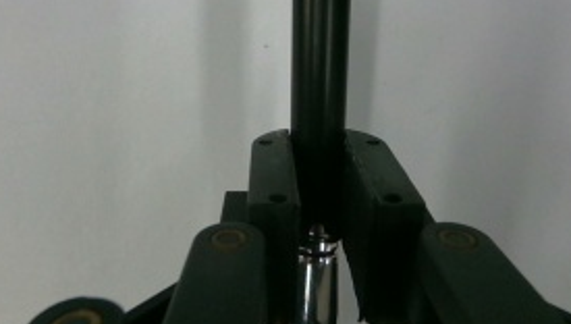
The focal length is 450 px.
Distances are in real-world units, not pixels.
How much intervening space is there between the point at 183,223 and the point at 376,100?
7.6 centimetres

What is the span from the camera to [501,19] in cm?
13.5

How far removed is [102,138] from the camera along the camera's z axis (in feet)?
0.479

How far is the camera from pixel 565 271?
15.7 cm

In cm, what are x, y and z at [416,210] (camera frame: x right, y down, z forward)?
(2.1, 0.8, 7.3)

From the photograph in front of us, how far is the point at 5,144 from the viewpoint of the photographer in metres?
0.147

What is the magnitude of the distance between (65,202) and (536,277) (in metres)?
0.163

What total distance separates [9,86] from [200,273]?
118 mm

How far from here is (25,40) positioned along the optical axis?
13.8cm

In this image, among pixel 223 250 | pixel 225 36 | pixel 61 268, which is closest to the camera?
pixel 223 250

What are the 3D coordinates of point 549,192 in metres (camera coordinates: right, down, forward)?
(0.087, 0.010, 0.149)

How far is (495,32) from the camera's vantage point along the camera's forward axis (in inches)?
5.37

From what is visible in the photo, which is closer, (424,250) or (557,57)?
(424,250)

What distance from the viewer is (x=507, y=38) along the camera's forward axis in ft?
0.449

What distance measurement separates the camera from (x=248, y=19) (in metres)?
0.136

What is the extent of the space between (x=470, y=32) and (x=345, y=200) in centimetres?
8.1

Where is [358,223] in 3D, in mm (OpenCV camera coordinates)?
(13, 11, 80)

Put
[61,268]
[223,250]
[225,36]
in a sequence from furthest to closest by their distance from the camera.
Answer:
[61,268]
[225,36]
[223,250]

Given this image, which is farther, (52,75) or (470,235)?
(52,75)

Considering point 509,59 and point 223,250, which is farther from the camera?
point 509,59

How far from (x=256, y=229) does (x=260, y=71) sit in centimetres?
7.9

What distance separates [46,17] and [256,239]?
11.2 centimetres

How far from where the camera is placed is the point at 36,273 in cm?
15.9
